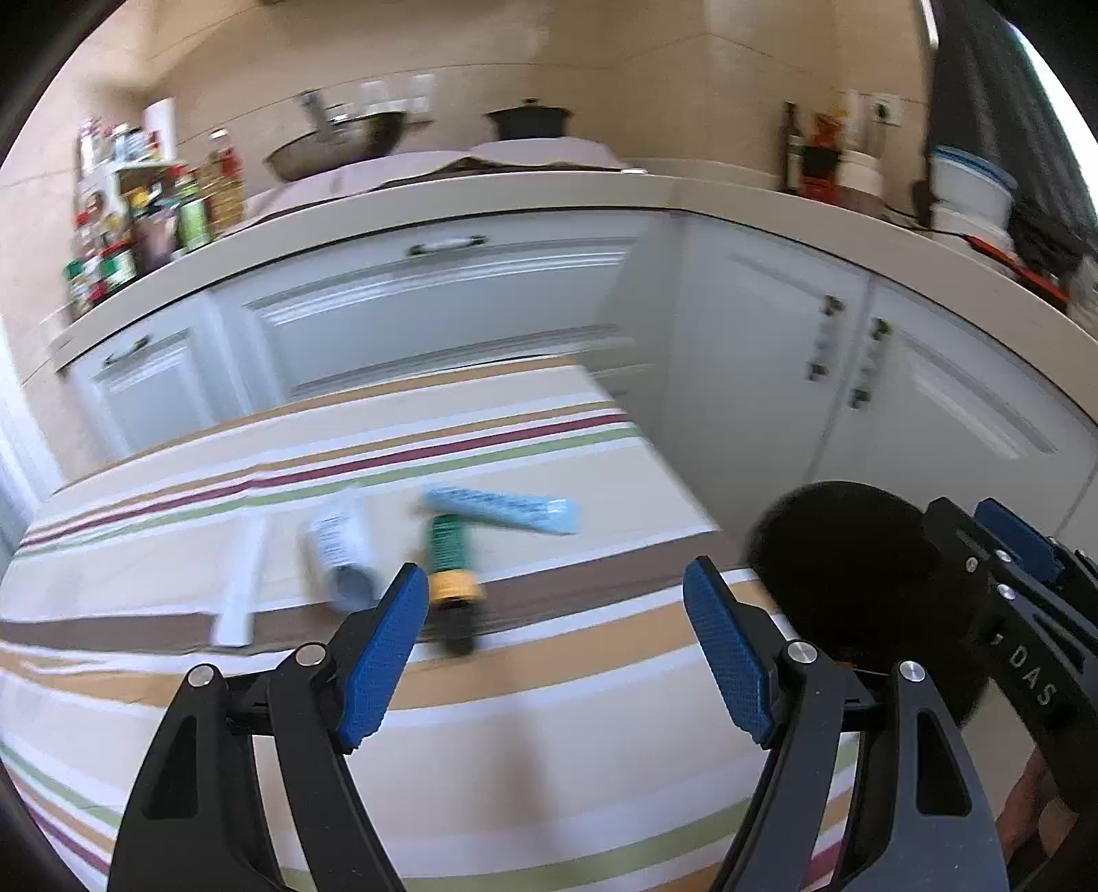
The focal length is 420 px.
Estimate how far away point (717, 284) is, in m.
0.623
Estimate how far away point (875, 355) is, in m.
0.369
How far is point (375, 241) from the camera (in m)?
0.515
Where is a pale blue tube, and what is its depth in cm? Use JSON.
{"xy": [532, 512], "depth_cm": 22.6}
